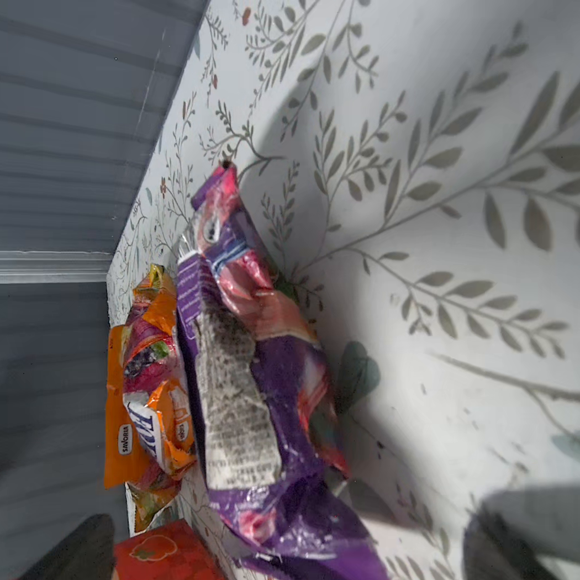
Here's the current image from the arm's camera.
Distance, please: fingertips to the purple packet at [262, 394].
3.7 cm
